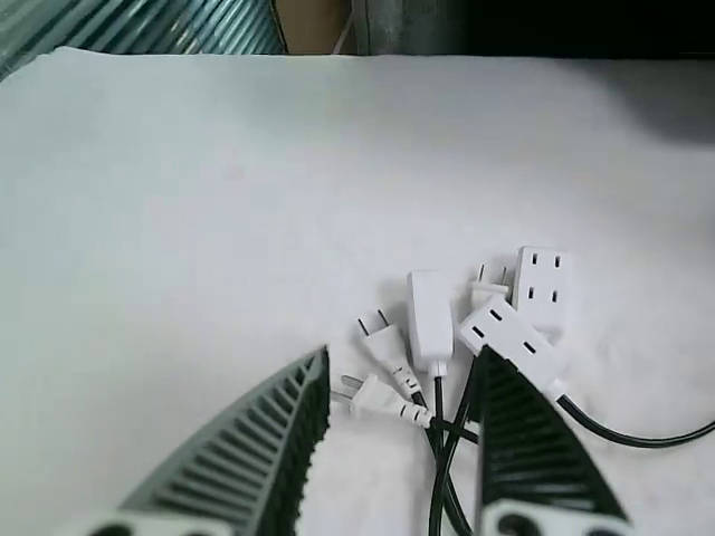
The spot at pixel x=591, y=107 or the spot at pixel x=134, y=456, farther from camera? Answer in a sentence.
Measured from the camera, the farther of the spot at pixel x=591, y=107 and the spot at pixel x=134, y=456 is the spot at pixel x=591, y=107.

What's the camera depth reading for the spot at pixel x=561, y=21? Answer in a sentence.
From where the picture was taken, the spot at pixel x=561, y=21 is about 15.3 in away.

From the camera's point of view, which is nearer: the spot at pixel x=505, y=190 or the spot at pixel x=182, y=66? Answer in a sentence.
Between the spot at pixel x=505, y=190 and the spot at pixel x=182, y=66, the one closer to the camera is the spot at pixel x=505, y=190.

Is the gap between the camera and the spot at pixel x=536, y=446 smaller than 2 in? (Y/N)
N

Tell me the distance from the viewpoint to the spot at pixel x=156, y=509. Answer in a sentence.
Relative to the camera, the spot at pixel x=156, y=509 sits at a depth of 3.2 in.

